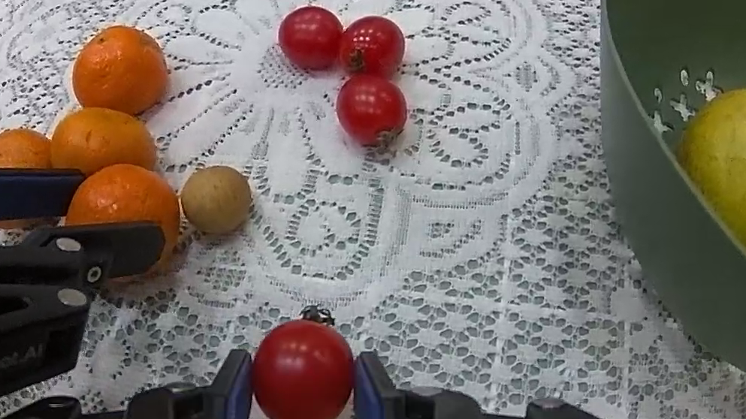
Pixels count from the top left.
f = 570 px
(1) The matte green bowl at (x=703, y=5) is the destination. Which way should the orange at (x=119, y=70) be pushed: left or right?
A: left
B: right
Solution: B
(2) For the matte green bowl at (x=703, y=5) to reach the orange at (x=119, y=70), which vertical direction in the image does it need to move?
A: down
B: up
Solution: A
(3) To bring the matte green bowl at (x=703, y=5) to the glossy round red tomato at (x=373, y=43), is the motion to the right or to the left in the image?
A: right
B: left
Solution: B
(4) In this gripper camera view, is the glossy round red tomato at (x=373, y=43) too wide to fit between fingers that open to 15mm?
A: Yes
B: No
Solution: A
